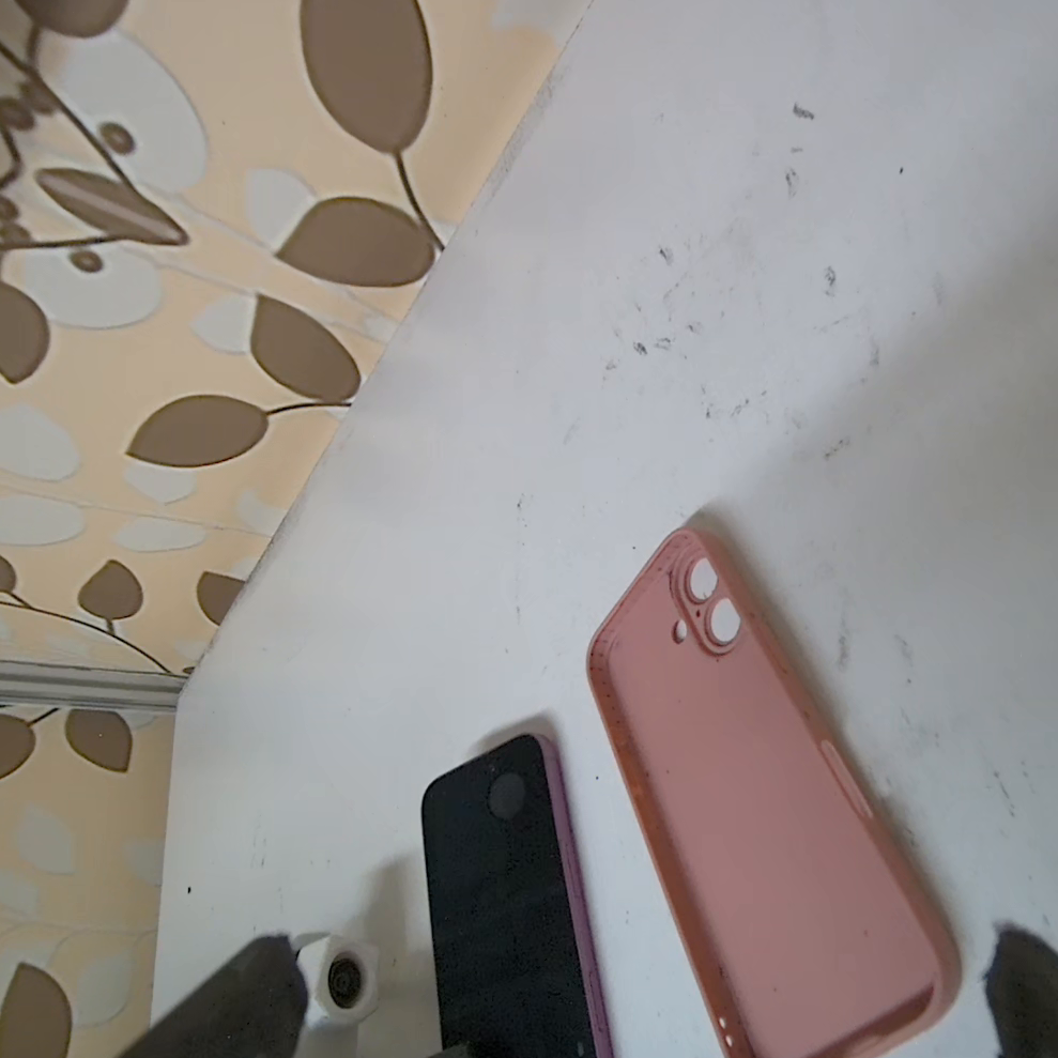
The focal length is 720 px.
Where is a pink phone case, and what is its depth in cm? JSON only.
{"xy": [812, 931], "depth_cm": 19.4}
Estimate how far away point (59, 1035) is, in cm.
70.2
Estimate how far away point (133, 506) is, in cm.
64.8
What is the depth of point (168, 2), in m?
0.379
